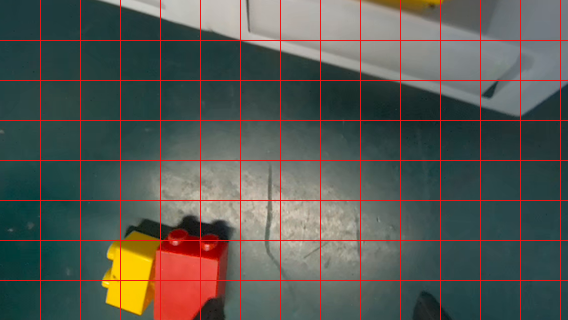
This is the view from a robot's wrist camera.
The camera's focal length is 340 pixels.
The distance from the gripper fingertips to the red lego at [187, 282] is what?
96 millimetres
